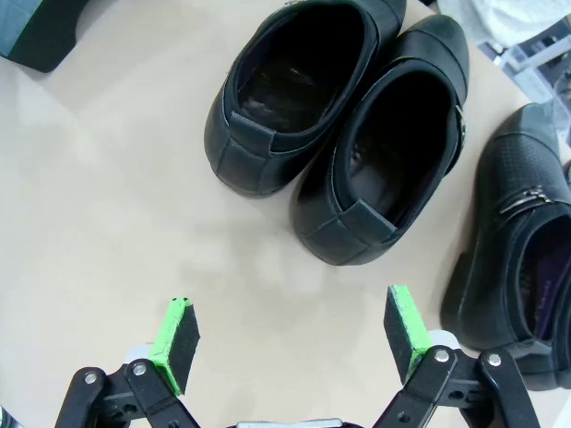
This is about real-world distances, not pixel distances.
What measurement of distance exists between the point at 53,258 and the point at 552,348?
0.403m

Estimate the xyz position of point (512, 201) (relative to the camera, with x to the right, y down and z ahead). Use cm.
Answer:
(17.7, -1.1, 22.0)

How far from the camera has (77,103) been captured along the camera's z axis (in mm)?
239

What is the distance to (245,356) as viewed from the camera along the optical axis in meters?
0.235

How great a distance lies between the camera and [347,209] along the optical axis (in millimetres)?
165

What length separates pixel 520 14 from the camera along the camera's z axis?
0.262 meters

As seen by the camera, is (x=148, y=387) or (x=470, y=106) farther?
(x=470, y=106)

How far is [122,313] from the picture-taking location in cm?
22.6

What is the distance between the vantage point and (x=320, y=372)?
241 mm

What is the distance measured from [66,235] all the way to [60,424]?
205 mm

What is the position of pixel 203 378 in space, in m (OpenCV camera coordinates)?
(-0.063, 0.125, 0.228)

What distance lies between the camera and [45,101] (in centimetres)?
23.5

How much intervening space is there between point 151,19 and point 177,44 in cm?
4.3

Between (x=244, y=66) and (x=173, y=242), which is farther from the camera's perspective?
(x=173, y=242)

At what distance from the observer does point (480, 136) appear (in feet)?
0.943

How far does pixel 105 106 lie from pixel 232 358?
228 mm

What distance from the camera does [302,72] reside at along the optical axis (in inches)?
9.45

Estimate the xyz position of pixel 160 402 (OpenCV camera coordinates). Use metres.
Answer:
(-0.033, 0.049, 0.074)

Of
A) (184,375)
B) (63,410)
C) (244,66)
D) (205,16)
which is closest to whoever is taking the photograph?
(63,410)

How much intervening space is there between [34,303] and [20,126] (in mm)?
158

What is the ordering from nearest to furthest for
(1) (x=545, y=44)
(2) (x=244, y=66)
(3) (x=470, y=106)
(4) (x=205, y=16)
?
(2) (x=244, y=66)
(4) (x=205, y=16)
(3) (x=470, y=106)
(1) (x=545, y=44)

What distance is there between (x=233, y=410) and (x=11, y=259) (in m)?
0.226

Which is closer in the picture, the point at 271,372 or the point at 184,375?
the point at 184,375
